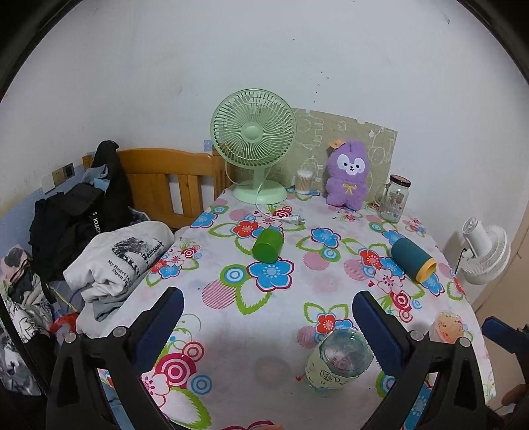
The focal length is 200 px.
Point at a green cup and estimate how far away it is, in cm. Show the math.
Pixel: (267, 247)
Edges: (261, 262), (274, 229)
Apparent size = √((274 - 261)² + (262 - 229)²) = 35 px
Physical size ≈ 6.8 cm
Depth = focal length · physical size / apparent size = 200 · 6.8 / 35 = 38.9 cm
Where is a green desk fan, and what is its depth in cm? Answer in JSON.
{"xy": [252, 124], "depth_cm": 43.8}
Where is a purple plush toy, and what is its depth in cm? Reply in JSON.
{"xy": [347, 164], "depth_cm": 57.3}
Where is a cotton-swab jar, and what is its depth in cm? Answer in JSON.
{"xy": [304, 176], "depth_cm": 65.6}
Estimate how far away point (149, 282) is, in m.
0.32
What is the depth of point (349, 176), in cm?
57.2
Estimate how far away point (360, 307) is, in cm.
10.1
